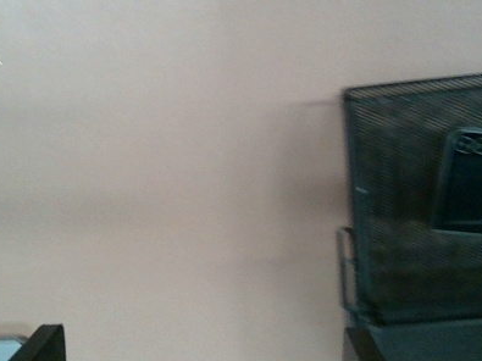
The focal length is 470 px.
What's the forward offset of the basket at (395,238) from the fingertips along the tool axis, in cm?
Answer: 28.7 centimeters.
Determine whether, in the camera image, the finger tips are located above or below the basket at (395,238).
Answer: In the camera image, the finger tips are below the basket at (395,238).
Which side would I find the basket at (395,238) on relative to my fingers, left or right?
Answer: Going by the photo, right.
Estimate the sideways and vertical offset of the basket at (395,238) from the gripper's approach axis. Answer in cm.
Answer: Shift 16.4 centimeters to the right and 4.2 centimeters down.
